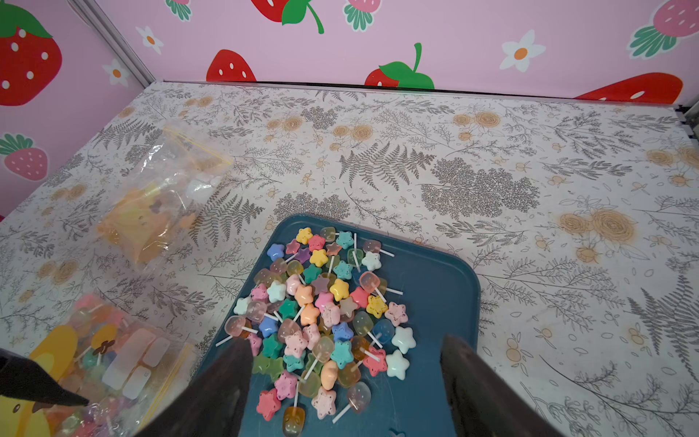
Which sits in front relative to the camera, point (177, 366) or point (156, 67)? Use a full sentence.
Of the two, point (177, 366) and point (156, 67), the one nearest the camera is point (177, 366).
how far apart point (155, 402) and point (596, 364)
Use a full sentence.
The real-world distance between point (155, 402) and point (596, 364) is approximately 0.46 meters.
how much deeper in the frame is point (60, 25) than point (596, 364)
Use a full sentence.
The depth gap between point (596, 364) and the farther point (60, 25) is 0.31 meters.
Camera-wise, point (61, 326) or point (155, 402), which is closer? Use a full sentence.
Of point (61, 326) and point (155, 402), the lower depth value goes to point (155, 402).
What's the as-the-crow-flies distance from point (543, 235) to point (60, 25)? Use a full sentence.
Between point (543, 235) and point (60, 25), the distance is 1.01 meters.
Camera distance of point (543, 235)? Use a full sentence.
Point (543, 235) appears at a camera distance of 0.31 meters.
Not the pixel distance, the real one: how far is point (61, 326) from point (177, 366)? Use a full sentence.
Going straight from point (61, 326) to point (177, 366) covers 0.17 meters.
